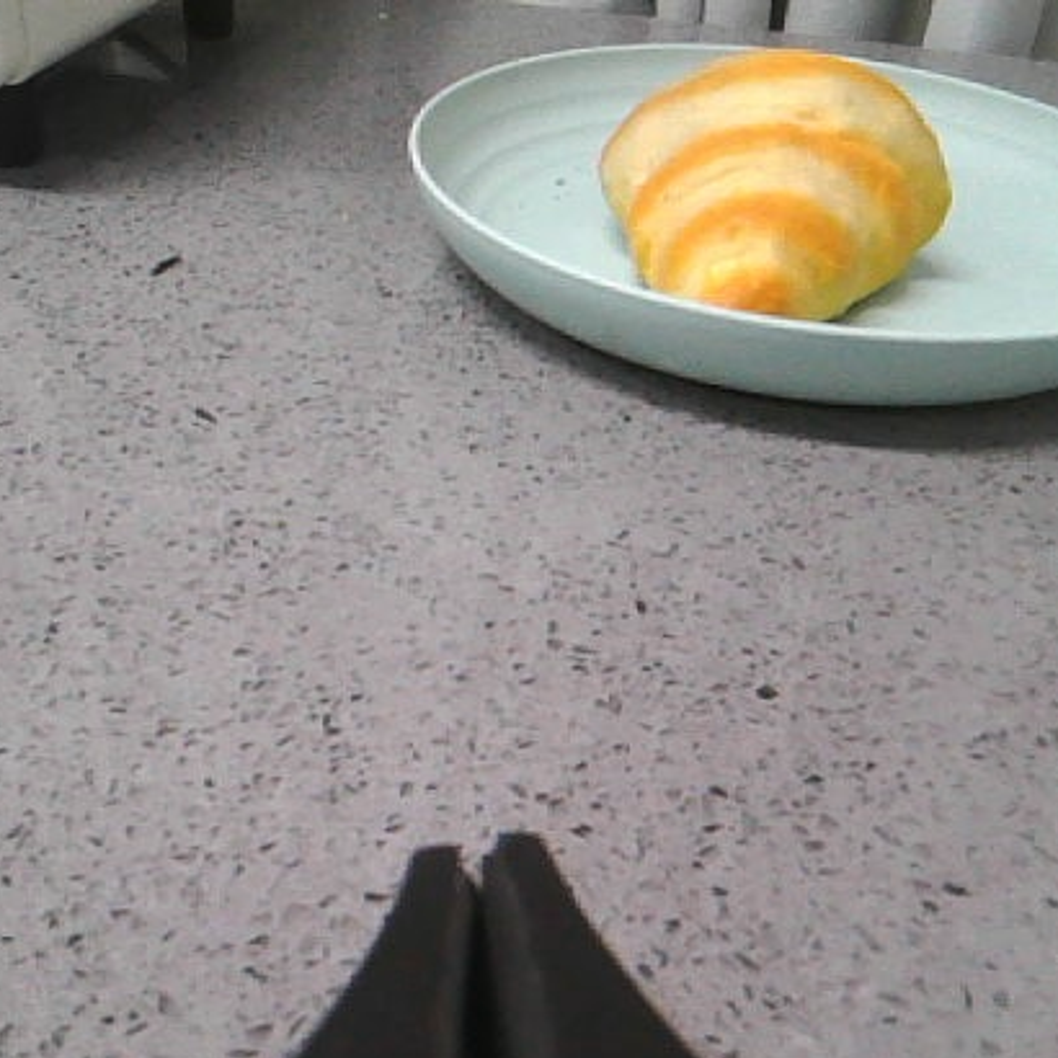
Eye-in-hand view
Query: Does the bread at pixel <772, 181> have a width larger than 0.04m?
Result: yes
Query: From this vantage point, how far off is the bread at pixel <772, 181>?
Result: 0.280m
